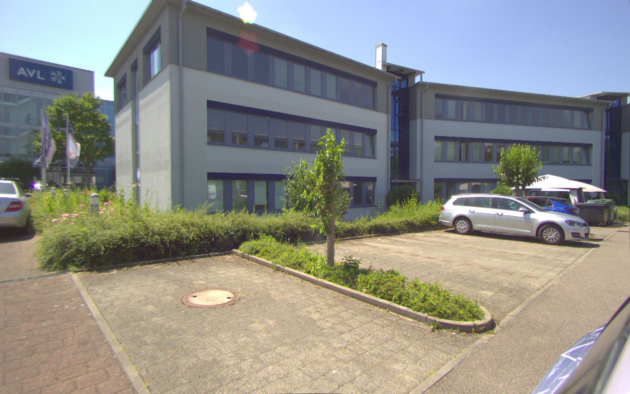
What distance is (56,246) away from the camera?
18.5 ft

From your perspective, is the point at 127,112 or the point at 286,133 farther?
the point at 127,112

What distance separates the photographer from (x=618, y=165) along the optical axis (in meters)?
32.3

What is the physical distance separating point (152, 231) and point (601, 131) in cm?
3888

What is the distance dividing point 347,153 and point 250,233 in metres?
16.6

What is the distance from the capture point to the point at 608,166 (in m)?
30.5

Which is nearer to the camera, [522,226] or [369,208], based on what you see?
[522,226]

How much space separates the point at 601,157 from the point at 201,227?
124 ft

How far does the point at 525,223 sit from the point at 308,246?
734cm

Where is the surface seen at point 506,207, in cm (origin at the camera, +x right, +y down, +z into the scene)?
(659, 47, 1096)

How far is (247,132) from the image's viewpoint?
642 inches

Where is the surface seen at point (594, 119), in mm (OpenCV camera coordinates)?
(26312, -6624, 30171)

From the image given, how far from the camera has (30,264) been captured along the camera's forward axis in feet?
18.4

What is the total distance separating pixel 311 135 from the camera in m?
22.3

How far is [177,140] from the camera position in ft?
46.1

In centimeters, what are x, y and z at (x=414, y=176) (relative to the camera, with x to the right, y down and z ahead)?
(810, -129, 2551)

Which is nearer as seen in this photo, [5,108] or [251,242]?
[251,242]

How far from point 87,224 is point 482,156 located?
2797 cm

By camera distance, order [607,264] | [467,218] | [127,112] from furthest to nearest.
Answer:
[127,112] > [467,218] > [607,264]

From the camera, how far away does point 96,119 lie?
33608 millimetres

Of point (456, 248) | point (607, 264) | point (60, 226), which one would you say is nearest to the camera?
point (60, 226)

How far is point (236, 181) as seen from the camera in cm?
1618

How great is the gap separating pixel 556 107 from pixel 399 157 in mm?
15538
